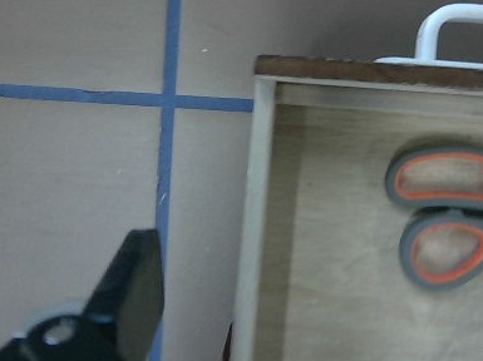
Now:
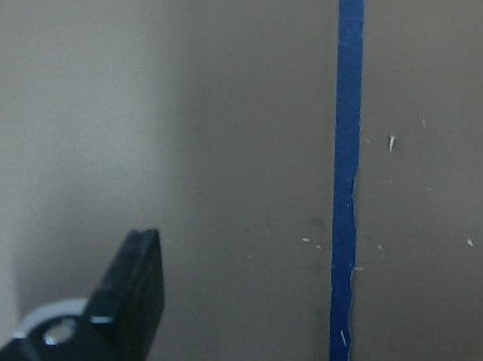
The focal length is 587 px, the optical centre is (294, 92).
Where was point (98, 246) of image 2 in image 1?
[363, 1]
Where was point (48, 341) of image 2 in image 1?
on the gripper
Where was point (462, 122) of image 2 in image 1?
out of view
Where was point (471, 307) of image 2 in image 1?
out of view
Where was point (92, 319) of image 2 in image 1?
on the gripper
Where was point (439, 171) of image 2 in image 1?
out of view
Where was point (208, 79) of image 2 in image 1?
out of view
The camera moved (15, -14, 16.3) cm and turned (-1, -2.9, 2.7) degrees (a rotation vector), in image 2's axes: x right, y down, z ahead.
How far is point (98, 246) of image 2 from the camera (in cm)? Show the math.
In image 1: (363, 1)
Lens distortion: small
Without the rotation = (363, 1) rotated by (1, 2.9, -2.7) degrees = (389, -14)
Disparity in x = 389 - 98 = 291 px
Pixels from centre = 389 - 294 = 95 px
Depth = (focal length × move right - pixels from centre × move ahead) / disparity = (587 × 15 - 95 × 16.3) / 291 = (8805 - 1548.5) / 291 = 7256.5 / 291 = 24.9 cm
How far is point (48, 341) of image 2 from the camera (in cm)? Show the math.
In image 1: it moves with the camera, so can't triangulate
Estimated depth ≈ 9.4 cm
